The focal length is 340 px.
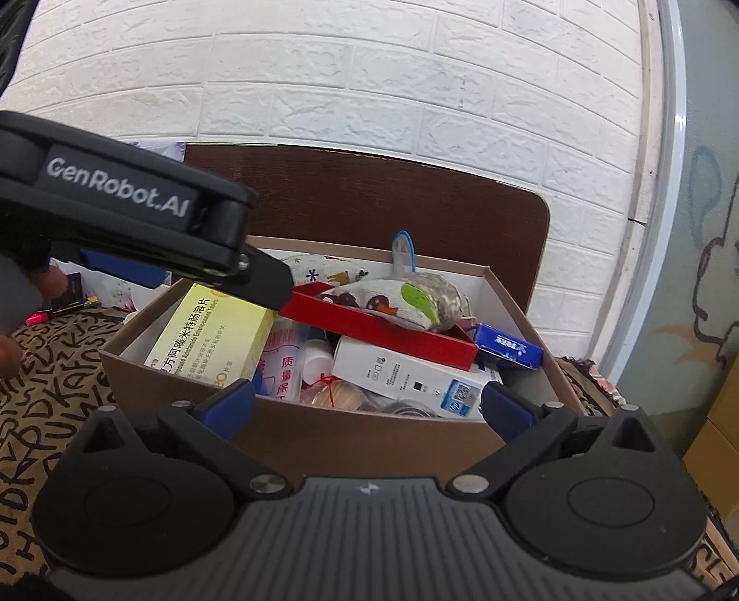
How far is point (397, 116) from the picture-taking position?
1.302ft

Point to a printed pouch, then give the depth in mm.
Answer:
(397, 303), 217 mm

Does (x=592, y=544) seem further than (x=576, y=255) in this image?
No

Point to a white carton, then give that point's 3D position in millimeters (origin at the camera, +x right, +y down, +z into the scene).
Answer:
[407,375], at (23, 46, 221)

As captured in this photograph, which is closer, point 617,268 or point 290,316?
point 290,316

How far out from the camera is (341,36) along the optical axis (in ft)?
1.144

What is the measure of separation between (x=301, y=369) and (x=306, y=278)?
0.120 metres

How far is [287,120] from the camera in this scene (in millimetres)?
389

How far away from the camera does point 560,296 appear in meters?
0.505

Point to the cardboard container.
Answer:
(296,430)

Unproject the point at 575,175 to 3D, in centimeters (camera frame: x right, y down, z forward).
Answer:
(31.1, -19.5, 43.2)

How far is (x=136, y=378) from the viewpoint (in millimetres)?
161

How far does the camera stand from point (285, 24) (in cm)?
33.4

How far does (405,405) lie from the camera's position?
216 mm

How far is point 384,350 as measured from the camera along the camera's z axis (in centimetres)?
22.4

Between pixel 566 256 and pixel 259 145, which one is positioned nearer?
pixel 259 145

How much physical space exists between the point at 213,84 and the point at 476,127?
14.21 inches

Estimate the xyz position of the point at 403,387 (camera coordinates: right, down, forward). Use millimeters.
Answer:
(21, 54, 221)

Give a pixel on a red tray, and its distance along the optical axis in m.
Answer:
[384,333], 0.222 m

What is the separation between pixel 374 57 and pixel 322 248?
263 millimetres

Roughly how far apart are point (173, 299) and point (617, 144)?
0.642m

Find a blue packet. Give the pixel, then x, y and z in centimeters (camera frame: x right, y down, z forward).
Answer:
[508,352], at (9.8, 3.4, 23.1)
